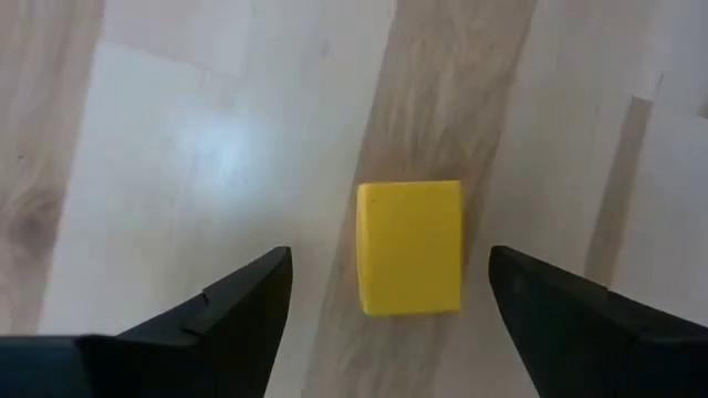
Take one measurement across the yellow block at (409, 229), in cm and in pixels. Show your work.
True size ~ 3.8 cm
Edge pixels: (409, 182), (409, 313)
Size in the image = 313 - 182 = 131 px
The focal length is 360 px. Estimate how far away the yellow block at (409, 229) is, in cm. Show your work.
Depth = focal length * true size / size in the image = 360 * 3.8 / 131 = 10.4 cm
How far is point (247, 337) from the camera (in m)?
0.074
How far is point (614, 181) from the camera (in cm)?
13.2
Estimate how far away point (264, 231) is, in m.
0.120
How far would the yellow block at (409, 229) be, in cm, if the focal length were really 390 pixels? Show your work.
Depth = focal length * true size / size in the image = 390 * 3.8 / 131 = 11.3 cm
